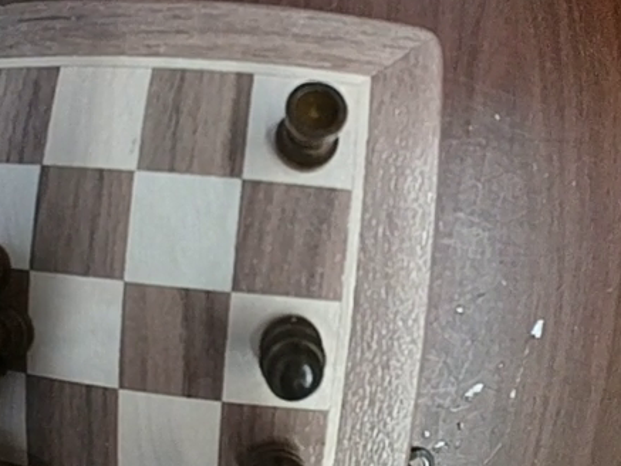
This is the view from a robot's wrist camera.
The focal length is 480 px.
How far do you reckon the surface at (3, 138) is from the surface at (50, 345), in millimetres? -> about 64 millimetres
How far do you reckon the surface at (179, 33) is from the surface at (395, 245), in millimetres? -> about 87 millimetres
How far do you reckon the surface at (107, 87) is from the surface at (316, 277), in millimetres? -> about 81 millimetres
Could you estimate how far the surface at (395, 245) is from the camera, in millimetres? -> about 131 millimetres
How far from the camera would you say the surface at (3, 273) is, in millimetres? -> about 116 millimetres
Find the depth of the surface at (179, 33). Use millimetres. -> about 128 millimetres
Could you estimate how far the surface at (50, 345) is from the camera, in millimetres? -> about 120 millimetres
